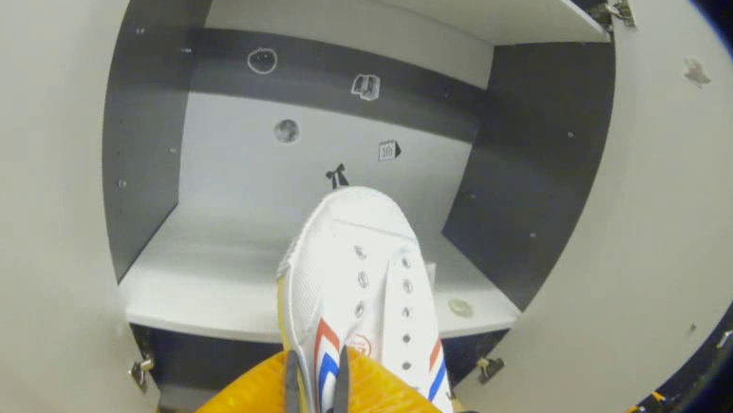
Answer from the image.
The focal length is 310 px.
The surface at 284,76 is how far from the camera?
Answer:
48.7 cm.
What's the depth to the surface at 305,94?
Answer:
51.4 cm.
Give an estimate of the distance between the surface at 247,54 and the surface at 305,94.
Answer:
13.8 cm.
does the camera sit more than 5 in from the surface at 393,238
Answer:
Yes.
